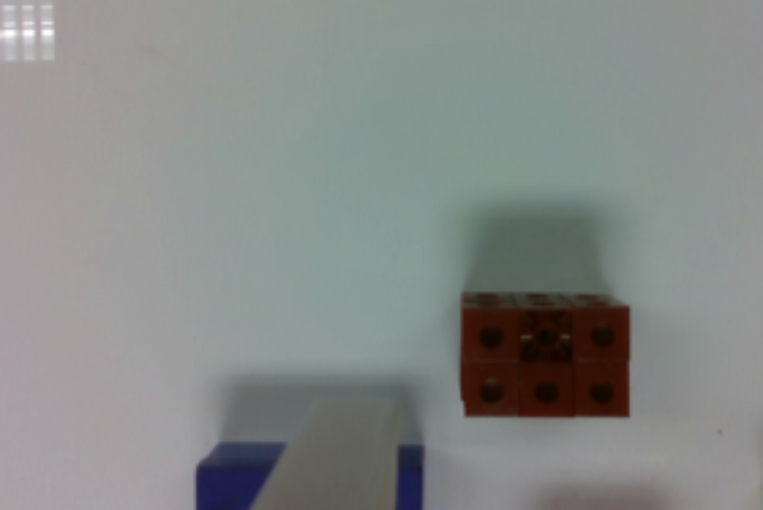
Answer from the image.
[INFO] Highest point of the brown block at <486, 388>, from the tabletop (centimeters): 3.7
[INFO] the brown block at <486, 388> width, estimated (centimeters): 1.9
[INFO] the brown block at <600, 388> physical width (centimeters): 1.8
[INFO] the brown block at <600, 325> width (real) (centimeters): 1.8
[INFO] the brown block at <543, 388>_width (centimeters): 1.8
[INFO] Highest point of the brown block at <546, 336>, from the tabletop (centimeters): 3.6
